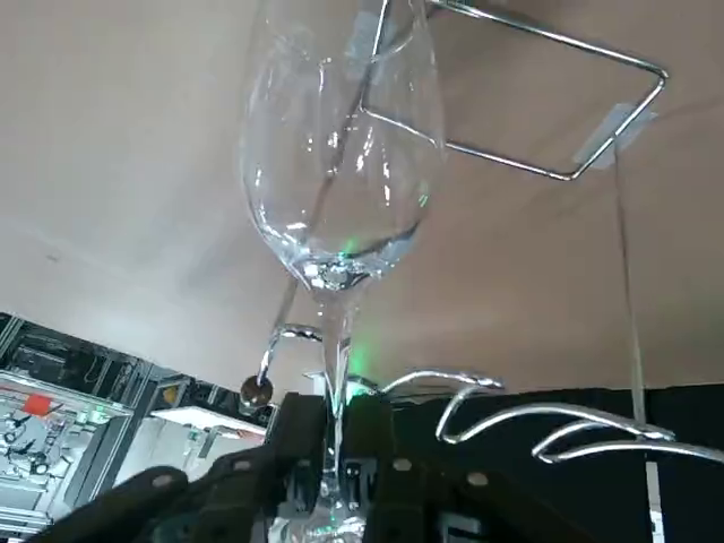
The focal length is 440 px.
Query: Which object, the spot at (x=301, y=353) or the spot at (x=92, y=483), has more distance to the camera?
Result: spot at (x=92, y=483)
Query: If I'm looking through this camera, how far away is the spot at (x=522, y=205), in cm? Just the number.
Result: 43.5
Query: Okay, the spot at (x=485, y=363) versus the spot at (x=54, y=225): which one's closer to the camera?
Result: spot at (x=54, y=225)
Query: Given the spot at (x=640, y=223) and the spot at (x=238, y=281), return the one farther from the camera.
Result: spot at (x=238, y=281)
